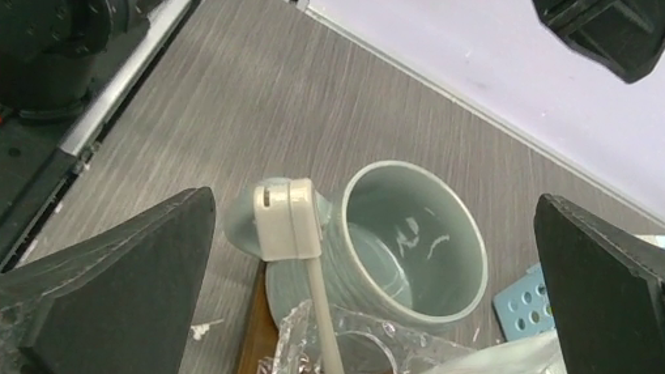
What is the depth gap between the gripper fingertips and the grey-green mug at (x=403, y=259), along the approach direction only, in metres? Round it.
Close to 0.09m.
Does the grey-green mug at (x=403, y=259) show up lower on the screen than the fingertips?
Yes.
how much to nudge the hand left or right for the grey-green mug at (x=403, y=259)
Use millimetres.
That's 17mm right.
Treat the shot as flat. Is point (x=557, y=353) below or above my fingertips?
Point (x=557, y=353) appears below the fingertips in the shot.
